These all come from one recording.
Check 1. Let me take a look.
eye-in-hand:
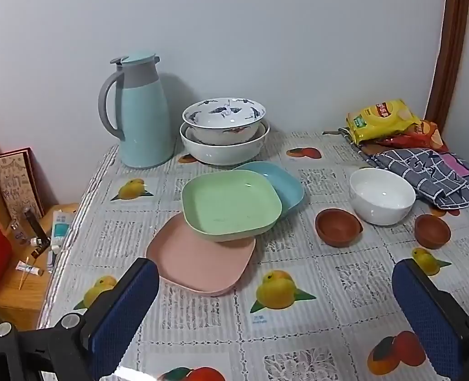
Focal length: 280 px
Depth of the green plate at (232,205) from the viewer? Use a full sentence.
The green plate at (232,205) lies at roughly 436 mm from the camera.

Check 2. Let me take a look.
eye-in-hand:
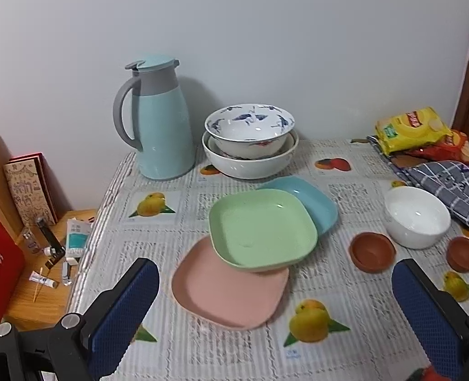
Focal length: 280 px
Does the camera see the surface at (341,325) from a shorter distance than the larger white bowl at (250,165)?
Yes

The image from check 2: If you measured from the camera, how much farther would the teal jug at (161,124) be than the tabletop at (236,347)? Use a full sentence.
The offset in depth of the teal jug at (161,124) relative to the tabletop at (236,347) is 202 mm.

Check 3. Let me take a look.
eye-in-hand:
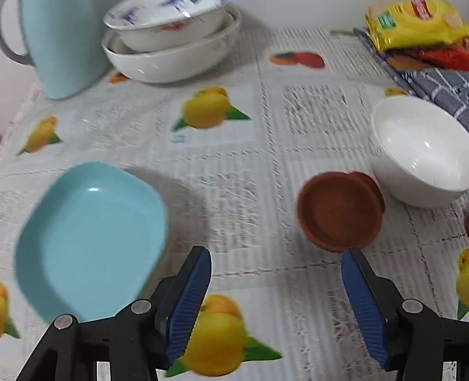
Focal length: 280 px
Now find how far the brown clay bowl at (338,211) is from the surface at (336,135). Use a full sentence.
The distance from the surface at (336,135) to the brown clay bowl at (338,211) is 100 mm.

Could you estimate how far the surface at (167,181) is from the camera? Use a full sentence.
The estimated depth of the surface at (167,181) from the camera is 264 mm.

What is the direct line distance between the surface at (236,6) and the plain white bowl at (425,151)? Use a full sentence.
The segment joining the surface at (236,6) and the plain white bowl at (425,151) has a length of 381 mm.

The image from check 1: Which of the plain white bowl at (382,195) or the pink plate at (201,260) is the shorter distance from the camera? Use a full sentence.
Between the plain white bowl at (382,195) and the pink plate at (201,260), the lens is nearest to the pink plate.

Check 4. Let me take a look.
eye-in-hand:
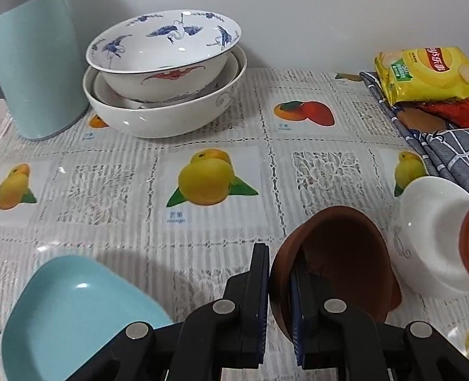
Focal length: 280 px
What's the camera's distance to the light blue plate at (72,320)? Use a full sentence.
The light blue plate at (72,320) has a depth from the camera of 179 mm.

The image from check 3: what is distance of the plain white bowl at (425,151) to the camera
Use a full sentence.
Along the camera's viewing axis, the plain white bowl at (425,151) is 245 mm out.

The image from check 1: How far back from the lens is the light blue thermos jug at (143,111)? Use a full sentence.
The scene depth at the light blue thermos jug at (143,111) is 527 mm.

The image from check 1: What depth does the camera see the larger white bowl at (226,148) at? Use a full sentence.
The scene depth at the larger white bowl at (226,148) is 521 mm.

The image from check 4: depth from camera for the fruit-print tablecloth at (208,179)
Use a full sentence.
The fruit-print tablecloth at (208,179) lies at roughly 273 mm from the camera.

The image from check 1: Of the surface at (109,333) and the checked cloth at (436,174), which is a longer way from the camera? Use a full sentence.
Of the surface at (109,333) and the checked cloth at (436,174), the one farther from the camera is the checked cloth at (436,174).

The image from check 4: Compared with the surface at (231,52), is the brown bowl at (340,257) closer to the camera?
Yes

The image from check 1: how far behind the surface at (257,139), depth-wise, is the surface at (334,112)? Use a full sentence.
Along the viewing axis, the surface at (334,112) lies beyond the surface at (257,139) by 180 mm.

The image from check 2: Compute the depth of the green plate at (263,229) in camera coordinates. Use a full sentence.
From where the picture was taken, the green plate at (263,229) is about 403 mm away.

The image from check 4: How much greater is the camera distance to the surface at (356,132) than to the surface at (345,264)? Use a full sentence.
Relative to the camera, the surface at (356,132) is deeper than the surface at (345,264) by 206 mm.

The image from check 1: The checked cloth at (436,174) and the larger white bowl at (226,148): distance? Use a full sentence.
Taking depth into account, the checked cloth at (436,174) and the larger white bowl at (226,148) are 455 mm apart.

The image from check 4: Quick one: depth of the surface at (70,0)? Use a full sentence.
The surface at (70,0) is at a depth of 282 mm.

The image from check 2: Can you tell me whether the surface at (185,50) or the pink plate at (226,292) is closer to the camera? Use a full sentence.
In the depth comparison of the surface at (185,50) and the pink plate at (226,292), the closer one is the pink plate at (226,292).

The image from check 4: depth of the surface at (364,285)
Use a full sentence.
The camera is separated from the surface at (364,285) by 123 mm.

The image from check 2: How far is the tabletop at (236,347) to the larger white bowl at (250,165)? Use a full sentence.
The tabletop at (236,347) and the larger white bowl at (250,165) sit about 302 mm from each other.

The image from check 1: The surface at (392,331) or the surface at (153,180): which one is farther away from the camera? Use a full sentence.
Seen from the camera, of the surface at (392,331) and the surface at (153,180) the further one is the surface at (153,180).

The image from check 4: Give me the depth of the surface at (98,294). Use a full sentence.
The scene depth at the surface at (98,294) is 189 mm.

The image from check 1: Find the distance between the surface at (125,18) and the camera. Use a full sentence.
Relative to the camera, the surface at (125,18) sits at a depth of 519 mm.

